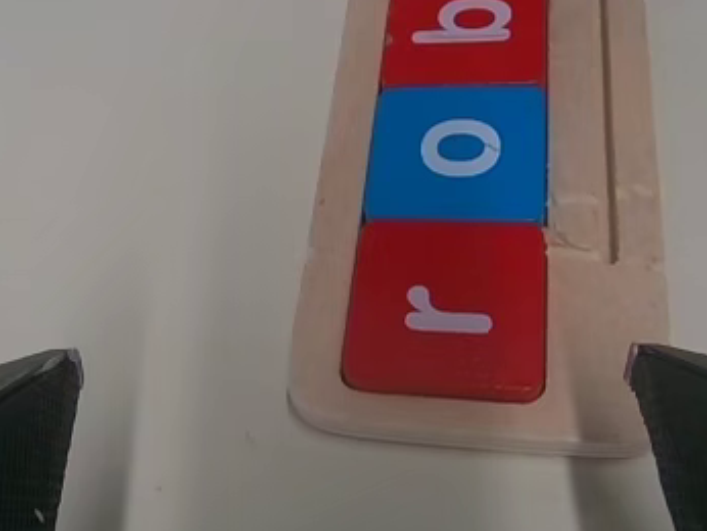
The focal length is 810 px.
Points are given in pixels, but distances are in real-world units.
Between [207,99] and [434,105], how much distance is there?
54mm

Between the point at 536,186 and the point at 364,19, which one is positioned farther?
the point at 364,19

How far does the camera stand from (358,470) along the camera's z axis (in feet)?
0.424

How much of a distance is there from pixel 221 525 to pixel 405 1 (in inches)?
4.41

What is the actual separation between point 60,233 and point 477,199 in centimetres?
8.6

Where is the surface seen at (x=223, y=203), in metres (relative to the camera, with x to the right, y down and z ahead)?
(-0.026, -0.013, 0.163)

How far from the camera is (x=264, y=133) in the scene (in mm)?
172

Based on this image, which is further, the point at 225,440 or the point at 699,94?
the point at 699,94

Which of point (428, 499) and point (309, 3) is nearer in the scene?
point (428, 499)

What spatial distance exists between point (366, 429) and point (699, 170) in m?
0.078

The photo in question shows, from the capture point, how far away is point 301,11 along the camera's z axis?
0.623 feet

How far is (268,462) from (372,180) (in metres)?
0.054

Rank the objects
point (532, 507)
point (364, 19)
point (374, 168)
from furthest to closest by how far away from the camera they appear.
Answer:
point (364, 19) → point (374, 168) → point (532, 507)

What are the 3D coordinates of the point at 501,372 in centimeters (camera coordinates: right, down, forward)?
(2.3, 1.7, 12.5)

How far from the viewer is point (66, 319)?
0.505 feet

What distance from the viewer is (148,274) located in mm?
157

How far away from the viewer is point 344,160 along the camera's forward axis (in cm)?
15.7

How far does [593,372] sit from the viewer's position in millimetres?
128

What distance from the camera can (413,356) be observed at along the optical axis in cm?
12.9

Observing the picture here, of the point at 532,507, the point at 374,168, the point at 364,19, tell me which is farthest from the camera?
the point at 364,19

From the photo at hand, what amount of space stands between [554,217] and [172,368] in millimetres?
73

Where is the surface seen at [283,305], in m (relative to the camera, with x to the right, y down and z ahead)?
(-0.013, 0.007, 0.148)

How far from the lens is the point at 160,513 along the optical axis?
13.1cm
